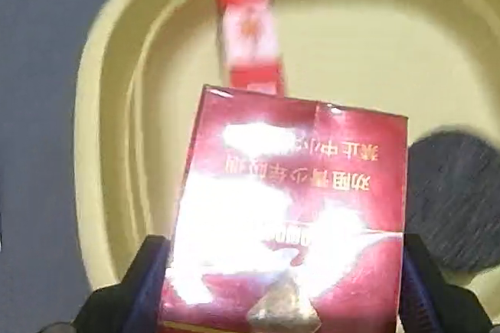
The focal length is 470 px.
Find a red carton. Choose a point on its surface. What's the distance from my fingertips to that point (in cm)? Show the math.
Where the fingertips would meet: at (276, 255), depth ~ 13.1 cm
Red carton: at (282, 279), depth ~ 10.0 cm
Ahead = object depth - fingertip depth = 10.0 - 13.1 = -3.1 cm
Right of the fingertips ~ 0.1 cm
Down from the fingertips ~ -0.3 cm
Straight-line distance = sqrt(ahead**2 + right**2 + down**2) = sqrt((-3.1)**2 + 0.1**2 + (-0.3)**2) = 3.1 cm
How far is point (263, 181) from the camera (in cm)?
10.9
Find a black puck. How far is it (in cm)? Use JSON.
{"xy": [465, 194], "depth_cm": 17.1}
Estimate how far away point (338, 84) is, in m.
0.242
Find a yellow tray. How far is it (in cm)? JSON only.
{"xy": [383, 21], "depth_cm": 26.1}
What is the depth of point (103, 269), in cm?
15.7
